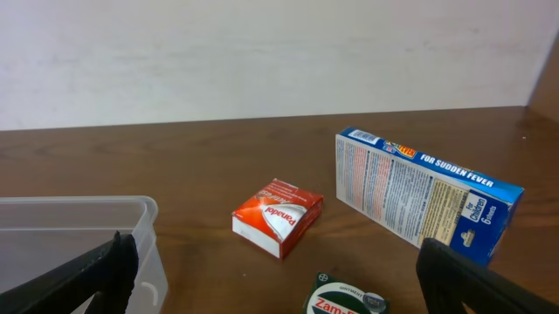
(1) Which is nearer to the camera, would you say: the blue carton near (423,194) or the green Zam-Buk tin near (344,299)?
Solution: green Zam-Buk tin
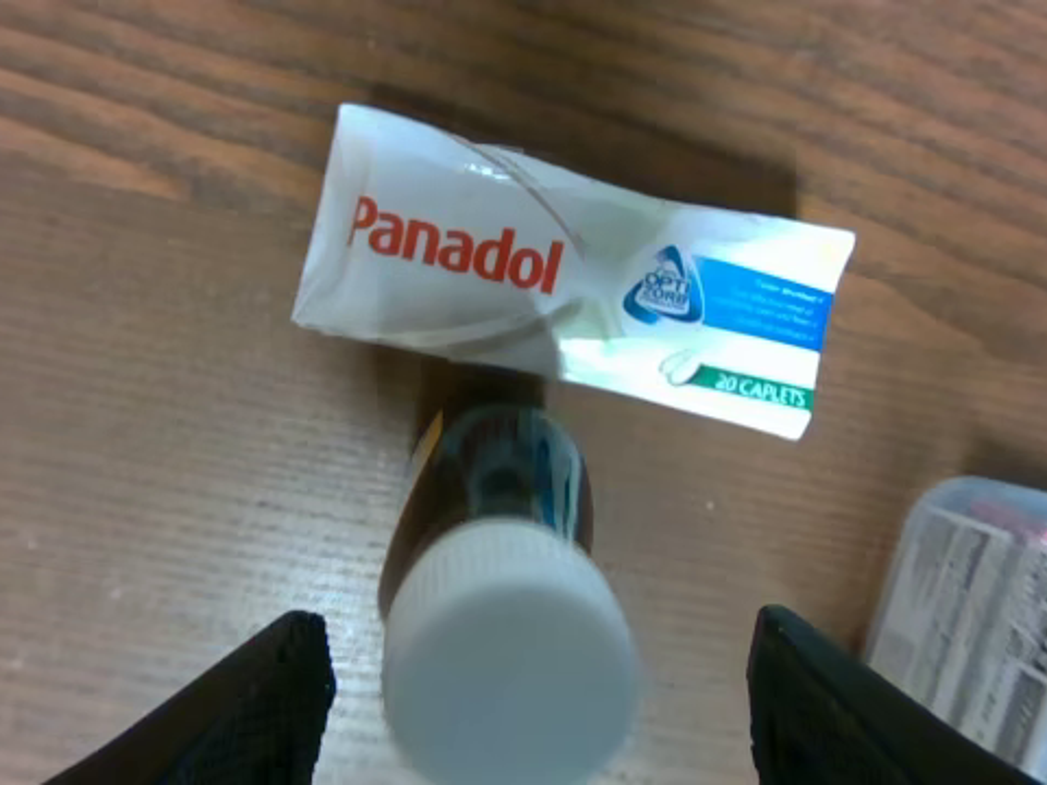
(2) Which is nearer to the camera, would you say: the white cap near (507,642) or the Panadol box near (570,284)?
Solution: white cap
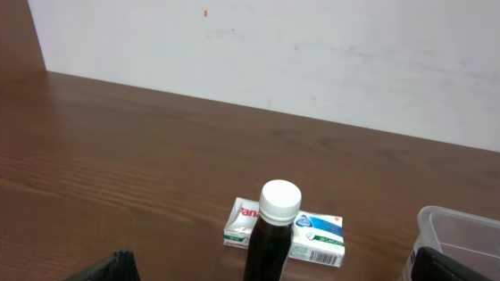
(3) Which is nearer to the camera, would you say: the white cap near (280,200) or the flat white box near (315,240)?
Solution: white cap
